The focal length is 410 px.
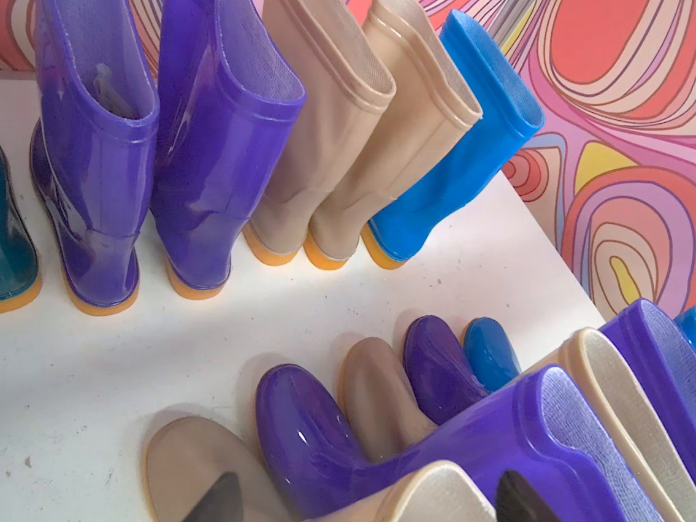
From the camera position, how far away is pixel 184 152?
1.018ft

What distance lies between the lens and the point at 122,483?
1.137 ft

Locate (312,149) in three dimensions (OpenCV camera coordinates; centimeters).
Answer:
(-3.0, -9.1, 36.2)

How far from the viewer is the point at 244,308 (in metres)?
0.466

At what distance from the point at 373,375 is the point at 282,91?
0.287 m

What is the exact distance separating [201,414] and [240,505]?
1.067 feet

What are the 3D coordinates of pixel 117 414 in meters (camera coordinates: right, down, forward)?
(-0.200, 0.126, 0.369)

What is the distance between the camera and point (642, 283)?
70.3cm

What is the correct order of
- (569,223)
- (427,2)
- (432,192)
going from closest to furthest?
(432,192), (427,2), (569,223)

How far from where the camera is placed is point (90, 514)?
0.329 metres

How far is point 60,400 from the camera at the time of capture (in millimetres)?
359

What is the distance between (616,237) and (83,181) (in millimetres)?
804

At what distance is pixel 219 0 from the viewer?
0.878 feet

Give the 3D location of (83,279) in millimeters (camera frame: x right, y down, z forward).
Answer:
(-222, 15, 357)

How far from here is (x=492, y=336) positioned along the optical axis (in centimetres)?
53.4

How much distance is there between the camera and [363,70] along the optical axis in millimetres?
302

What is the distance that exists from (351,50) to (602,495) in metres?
0.306

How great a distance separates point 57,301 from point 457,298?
480mm

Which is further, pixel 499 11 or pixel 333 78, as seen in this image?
pixel 499 11

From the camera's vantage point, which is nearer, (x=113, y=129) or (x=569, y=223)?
(x=113, y=129)

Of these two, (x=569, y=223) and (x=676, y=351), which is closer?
(x=676, y=351)

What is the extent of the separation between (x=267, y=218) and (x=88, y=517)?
0.288 meters

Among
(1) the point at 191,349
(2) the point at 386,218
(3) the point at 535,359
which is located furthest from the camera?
(3) the point at 535,359
